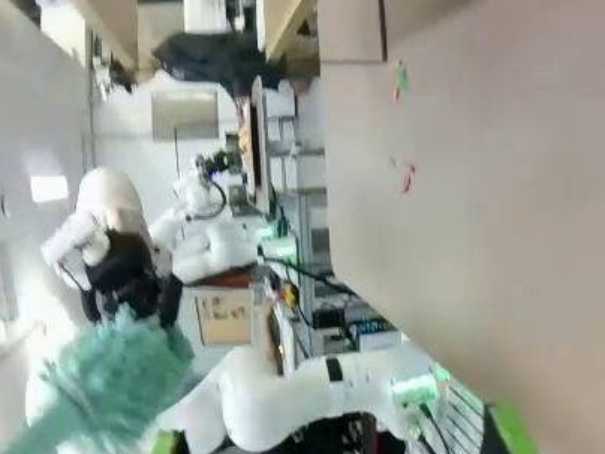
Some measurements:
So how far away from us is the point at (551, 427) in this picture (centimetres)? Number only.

44.5

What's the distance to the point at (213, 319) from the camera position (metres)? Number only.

3.509

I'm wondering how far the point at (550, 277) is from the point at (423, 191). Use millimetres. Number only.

283

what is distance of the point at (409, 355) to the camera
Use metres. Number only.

0.929

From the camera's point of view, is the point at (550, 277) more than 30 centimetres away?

Yes

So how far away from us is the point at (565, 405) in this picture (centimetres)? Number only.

42.5

